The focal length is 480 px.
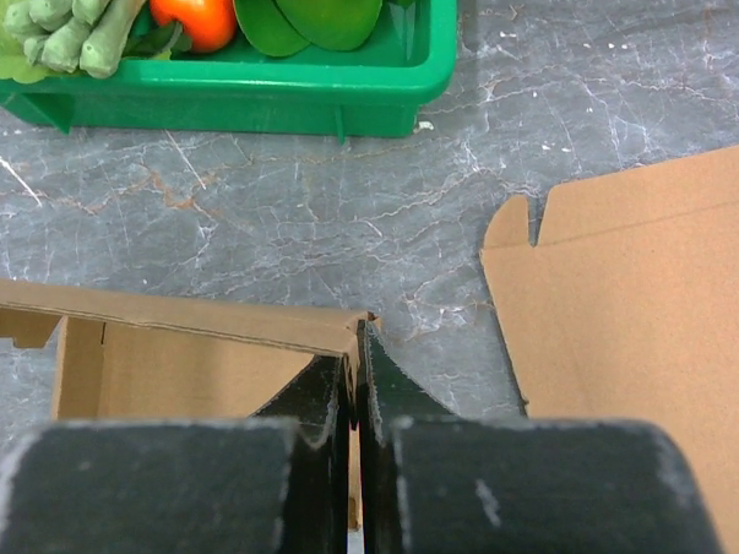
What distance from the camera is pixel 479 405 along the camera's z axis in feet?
0.72

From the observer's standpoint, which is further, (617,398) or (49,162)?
(49,162)

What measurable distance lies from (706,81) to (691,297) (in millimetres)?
126

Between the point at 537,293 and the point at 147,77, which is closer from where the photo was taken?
the point at 147,77

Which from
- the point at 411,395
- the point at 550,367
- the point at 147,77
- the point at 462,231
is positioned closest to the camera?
the point at 411,395

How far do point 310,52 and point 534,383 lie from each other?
0.21 metres

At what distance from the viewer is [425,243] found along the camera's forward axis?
24.1 cm

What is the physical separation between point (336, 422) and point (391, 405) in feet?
0.04

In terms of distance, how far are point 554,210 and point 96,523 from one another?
237mm

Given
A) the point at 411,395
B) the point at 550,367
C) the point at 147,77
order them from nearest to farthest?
the point at 411,395 < the point at 147,77 < the point at 550,367

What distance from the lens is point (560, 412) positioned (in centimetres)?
21.3

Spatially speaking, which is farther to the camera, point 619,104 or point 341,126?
point 619,104

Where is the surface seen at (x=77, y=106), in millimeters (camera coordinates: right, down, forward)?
(-145, -85, 233)

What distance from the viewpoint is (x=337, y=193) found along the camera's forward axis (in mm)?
249

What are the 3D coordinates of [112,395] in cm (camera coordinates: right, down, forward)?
(-11.6, 5.3, 21.3)

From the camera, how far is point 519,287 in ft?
0.75

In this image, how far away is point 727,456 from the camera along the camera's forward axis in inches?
8.25

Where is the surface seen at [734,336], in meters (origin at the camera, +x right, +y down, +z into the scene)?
(0.170, 0.028, 0.224)

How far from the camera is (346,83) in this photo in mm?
195

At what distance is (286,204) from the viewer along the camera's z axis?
0.813 ft

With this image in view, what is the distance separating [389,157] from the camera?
10.00 inches

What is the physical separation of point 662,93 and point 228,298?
25.6 cm

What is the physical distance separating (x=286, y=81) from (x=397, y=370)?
14.1cm
